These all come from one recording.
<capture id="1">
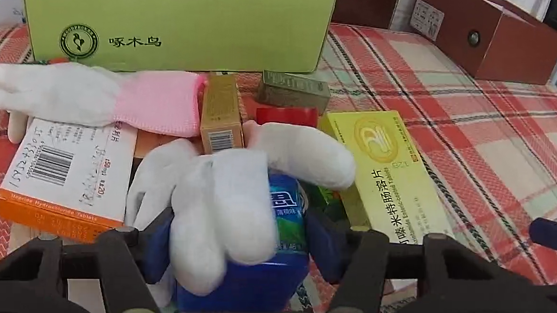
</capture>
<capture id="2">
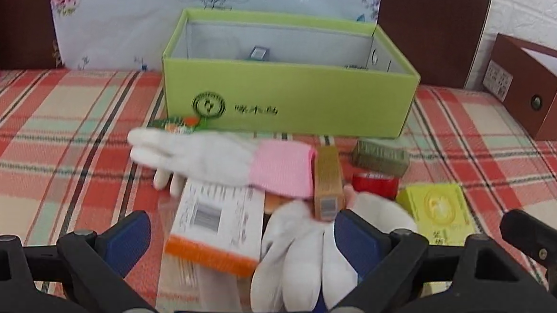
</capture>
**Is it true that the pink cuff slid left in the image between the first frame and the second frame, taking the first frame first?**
no

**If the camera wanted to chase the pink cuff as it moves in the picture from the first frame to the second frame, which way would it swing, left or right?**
right

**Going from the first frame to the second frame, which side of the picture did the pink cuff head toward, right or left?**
right

